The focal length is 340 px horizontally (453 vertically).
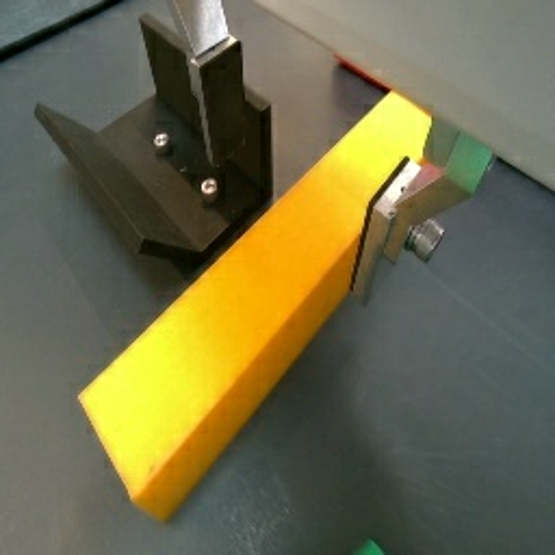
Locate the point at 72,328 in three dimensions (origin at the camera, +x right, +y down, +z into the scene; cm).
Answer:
(-10.5, 2.0, 17.7)

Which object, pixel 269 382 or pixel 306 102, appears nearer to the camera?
pixel 269 382

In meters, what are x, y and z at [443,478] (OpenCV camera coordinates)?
(0.071, 0.063, 0.139)

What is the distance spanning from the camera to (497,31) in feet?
0.147

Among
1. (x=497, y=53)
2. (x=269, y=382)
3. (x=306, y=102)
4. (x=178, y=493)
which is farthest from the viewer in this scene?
(x=306, y=102)

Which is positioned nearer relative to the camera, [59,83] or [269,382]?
[269,382]

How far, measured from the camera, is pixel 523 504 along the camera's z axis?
0.440 feet

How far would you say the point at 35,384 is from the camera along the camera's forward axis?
16.3 cm

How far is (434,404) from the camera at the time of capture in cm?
15.3

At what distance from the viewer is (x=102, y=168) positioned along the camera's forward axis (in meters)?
0.190

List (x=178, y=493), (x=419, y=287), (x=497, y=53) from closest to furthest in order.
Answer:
(x=497, y=53), (x=178, y=493), (x=419, y=287)

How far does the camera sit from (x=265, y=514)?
0.444 feet

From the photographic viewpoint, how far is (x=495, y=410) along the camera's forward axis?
15.1 centimetres

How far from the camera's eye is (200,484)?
141mm

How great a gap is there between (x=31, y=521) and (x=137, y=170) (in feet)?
0.498

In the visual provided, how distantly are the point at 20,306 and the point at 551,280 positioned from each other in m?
0.289

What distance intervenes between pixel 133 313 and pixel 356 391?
0.387ft

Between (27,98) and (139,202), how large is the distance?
0.569 feet

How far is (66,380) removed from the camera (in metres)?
0.164

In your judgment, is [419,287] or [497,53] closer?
[497,53]

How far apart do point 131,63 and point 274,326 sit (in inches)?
10.04

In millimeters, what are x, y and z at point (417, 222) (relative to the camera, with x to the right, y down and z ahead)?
(41, -12, 95)

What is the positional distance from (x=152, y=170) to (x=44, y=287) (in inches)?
3.22
